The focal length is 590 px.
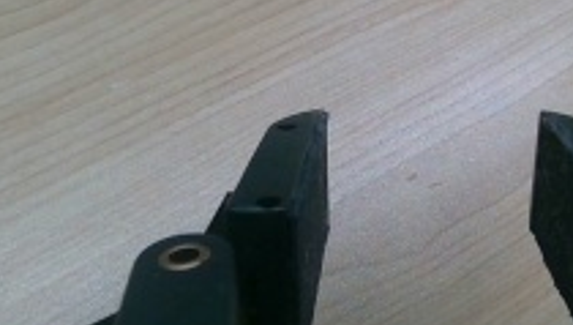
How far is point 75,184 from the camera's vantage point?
0.163m

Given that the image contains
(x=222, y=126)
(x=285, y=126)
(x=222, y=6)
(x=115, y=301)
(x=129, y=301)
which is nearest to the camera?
(x=129, y=301)

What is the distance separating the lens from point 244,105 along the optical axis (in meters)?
0.171

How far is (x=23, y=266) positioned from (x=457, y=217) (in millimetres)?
106

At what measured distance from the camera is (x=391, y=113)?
0.545 ft

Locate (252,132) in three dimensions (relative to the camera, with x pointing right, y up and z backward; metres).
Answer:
(-0.009, 0.008, -0.167)

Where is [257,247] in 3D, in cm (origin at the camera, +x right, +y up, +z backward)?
(-0.3, -1.1, -7.7)

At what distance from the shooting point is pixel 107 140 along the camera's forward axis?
0.555ft

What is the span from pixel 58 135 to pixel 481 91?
0.390 feet

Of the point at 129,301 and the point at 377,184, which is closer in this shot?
the point at 129,301

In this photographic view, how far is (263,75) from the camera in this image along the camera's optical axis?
17.6 centimetres

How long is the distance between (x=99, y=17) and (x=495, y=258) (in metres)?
0.137

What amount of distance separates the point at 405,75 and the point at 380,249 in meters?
0.055

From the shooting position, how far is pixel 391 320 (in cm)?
13.9

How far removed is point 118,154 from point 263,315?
0.098m

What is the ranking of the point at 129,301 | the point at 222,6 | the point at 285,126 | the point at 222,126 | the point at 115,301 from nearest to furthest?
the point at 129,301, the point at 285,126, the point at 115,301, the point at 222,126, the point at 222,6

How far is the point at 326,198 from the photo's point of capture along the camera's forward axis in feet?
0.374

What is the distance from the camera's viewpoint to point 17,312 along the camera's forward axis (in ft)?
0.485

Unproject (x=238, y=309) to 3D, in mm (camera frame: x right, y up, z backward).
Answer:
(-5, -16, -68)

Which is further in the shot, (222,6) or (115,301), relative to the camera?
(222,6)

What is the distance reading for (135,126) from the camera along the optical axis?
170mm

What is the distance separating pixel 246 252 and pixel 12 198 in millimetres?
107

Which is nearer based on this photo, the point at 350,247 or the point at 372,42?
the point at 350,247
